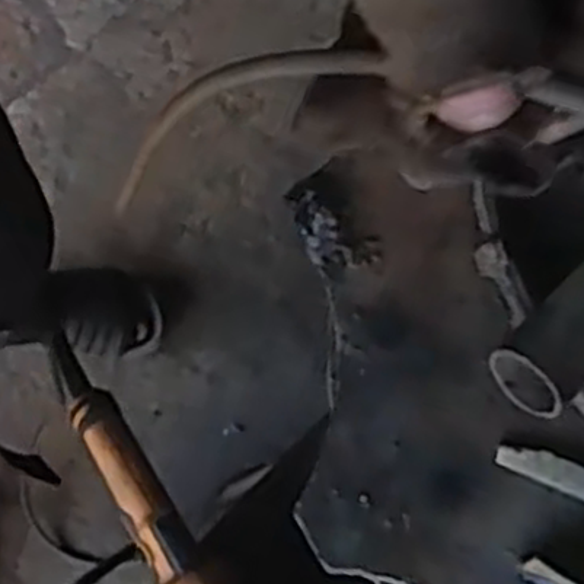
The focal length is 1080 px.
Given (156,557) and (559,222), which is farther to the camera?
(156,557)

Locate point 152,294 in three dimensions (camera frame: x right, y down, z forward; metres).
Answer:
(-0.167, 0.003, 1.291)

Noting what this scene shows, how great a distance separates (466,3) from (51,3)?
132.0cm

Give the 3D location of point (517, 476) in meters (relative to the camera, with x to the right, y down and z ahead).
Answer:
(0.088, 0.072, 0.431)

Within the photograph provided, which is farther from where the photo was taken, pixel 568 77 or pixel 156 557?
pixel 156 557

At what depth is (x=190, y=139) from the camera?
1370 mm

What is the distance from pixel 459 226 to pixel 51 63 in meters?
1.03

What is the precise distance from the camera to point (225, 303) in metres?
1.31

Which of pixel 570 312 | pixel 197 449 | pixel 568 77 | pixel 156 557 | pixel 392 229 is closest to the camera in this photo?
pixel 568 77

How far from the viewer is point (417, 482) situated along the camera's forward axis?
0.42m

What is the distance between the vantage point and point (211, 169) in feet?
4.42

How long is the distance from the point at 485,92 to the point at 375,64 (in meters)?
0.04

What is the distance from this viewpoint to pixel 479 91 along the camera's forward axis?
0.18 meters

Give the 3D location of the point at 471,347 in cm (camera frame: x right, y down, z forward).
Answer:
(7.3, 2.2, 44.4)

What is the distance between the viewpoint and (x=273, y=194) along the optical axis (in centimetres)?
135.8

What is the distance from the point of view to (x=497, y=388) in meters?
0.44

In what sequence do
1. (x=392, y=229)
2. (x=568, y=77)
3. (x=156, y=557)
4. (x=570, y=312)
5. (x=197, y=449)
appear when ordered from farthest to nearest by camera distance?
(x=197, y=449), (x=156, y=557), (x=392, y=229), (x=570, y=312), (x=568, y=77)

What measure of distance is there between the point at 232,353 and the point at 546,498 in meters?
0.87

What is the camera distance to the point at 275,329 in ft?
4.28

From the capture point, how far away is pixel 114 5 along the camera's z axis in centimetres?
142.7

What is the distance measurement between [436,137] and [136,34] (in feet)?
4.21

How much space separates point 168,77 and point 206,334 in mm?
350

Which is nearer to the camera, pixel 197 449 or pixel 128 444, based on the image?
pixel 128 444
